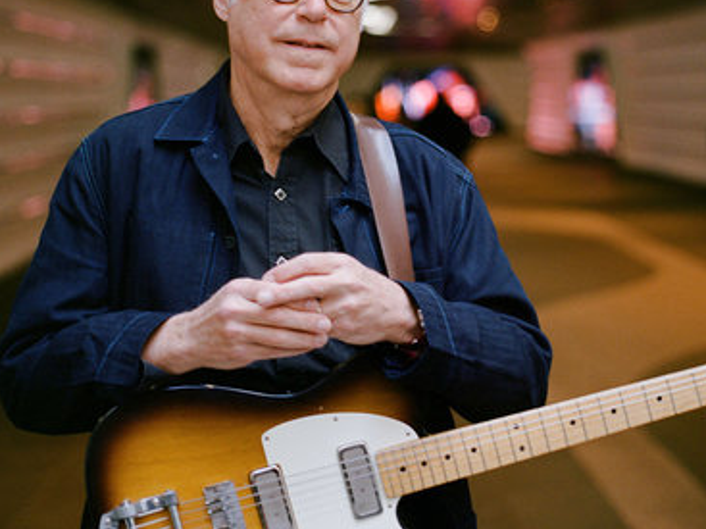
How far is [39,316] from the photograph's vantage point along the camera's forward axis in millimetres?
1497

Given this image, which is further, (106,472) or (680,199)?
(680,199)

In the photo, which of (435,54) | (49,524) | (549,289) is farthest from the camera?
(435,54)

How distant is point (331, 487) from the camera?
1534 millimetres

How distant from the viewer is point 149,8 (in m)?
14.9

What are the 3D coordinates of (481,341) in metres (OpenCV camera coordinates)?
(0.19, 0.11, 1.51)

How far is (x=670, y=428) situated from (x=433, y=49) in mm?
27249

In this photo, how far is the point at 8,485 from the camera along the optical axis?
15.9 feet

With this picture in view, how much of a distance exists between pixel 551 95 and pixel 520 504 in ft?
90.6

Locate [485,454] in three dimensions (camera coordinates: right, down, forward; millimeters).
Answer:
(207, 297, 1590)

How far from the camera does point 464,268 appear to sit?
1.63m

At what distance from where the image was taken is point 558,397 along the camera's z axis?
18.1 feet

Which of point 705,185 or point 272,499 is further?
point 705,185

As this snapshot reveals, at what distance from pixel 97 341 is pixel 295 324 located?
315 mm

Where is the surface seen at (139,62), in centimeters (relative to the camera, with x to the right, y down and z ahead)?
(-381, -361, 1832)

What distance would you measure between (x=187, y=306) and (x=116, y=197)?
0.20 metres

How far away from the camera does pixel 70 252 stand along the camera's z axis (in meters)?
1.52

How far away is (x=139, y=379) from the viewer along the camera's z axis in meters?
1.46

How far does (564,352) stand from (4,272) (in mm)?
6860

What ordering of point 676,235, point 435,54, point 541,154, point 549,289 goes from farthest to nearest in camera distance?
point 435,54 > point 541,154 > point 676,235 > point 549,289

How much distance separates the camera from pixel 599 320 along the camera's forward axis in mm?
7585

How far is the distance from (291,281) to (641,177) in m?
20.1

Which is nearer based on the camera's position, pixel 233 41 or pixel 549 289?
pixel 233 41
